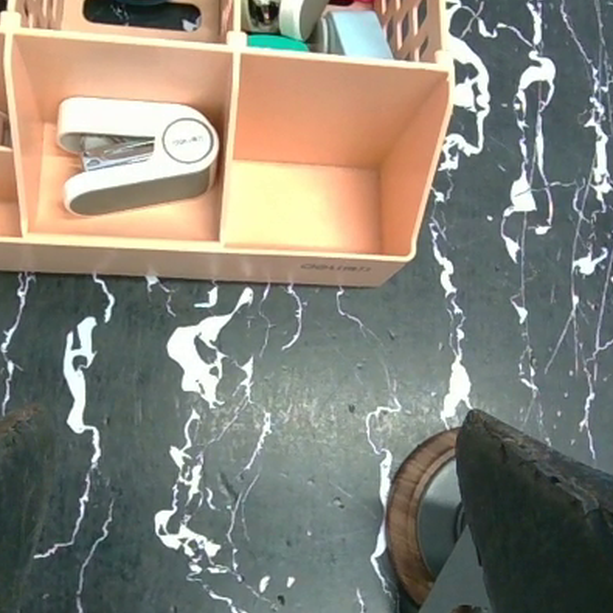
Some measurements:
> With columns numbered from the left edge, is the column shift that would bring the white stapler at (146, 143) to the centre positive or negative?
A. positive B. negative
A
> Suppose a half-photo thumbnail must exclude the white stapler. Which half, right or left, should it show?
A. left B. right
B
